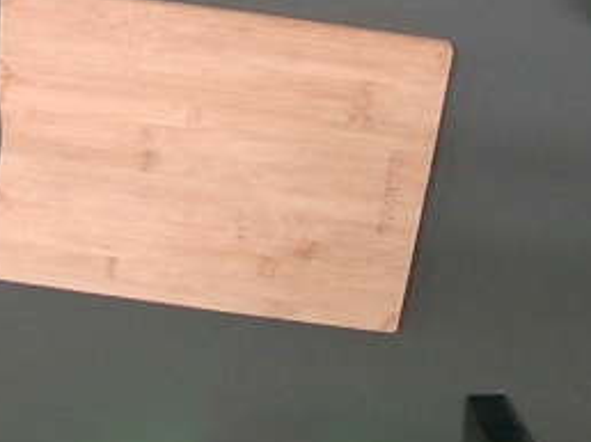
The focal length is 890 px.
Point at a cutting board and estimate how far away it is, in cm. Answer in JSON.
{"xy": [211, 156], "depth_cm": 67.3}
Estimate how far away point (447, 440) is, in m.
0.752
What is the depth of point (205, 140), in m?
0.670
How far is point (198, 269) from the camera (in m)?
0.701
